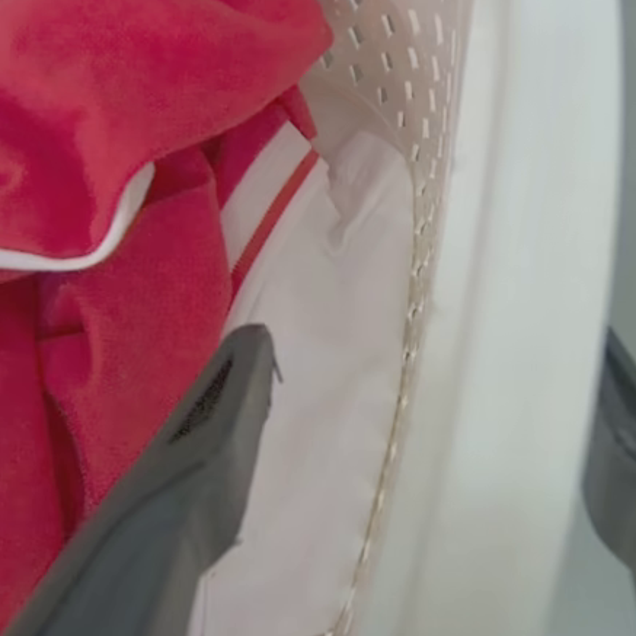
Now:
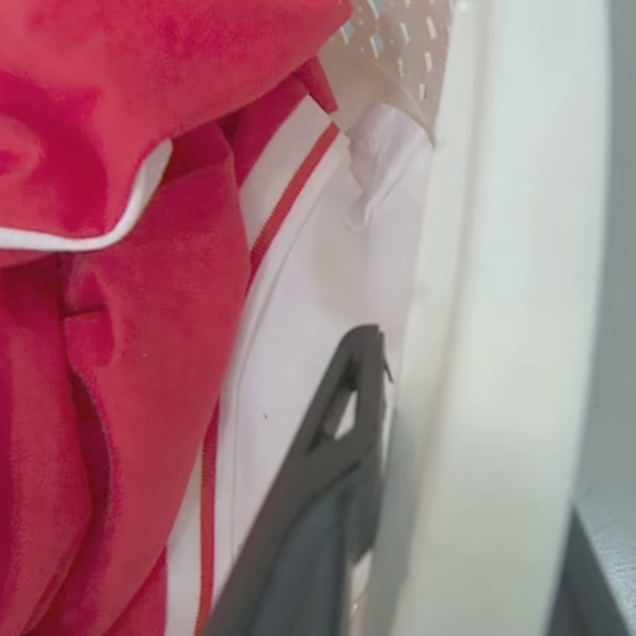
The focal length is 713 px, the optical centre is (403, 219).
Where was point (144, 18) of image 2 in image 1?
moved
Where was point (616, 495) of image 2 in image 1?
out of view
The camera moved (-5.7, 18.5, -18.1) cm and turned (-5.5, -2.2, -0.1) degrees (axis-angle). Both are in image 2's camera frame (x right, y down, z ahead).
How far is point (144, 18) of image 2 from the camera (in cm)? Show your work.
Match in image 1: it moved, so can't triangulate
Depth ≈ 12.3 cm
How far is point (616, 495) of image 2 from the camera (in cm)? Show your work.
Match in image 1: out of view, so can't triangulate
Depth ≈ 34.3 cm
